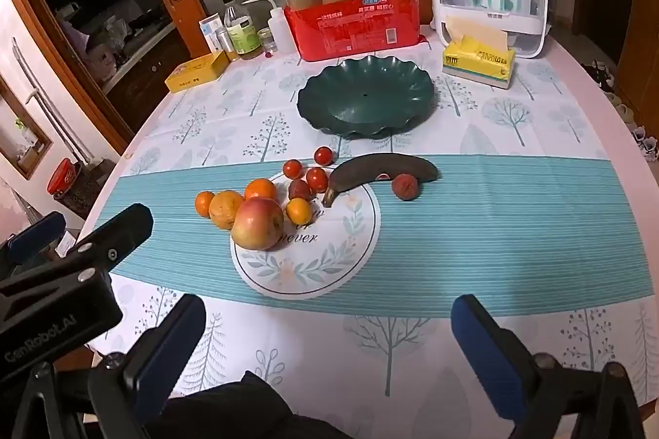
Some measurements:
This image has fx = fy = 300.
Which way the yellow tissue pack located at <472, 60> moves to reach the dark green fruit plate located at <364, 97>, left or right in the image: left.
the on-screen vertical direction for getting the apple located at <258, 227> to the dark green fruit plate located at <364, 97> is up
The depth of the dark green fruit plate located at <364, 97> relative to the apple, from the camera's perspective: farther.
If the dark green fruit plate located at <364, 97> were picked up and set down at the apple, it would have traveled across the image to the left.
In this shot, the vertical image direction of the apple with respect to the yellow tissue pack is down.
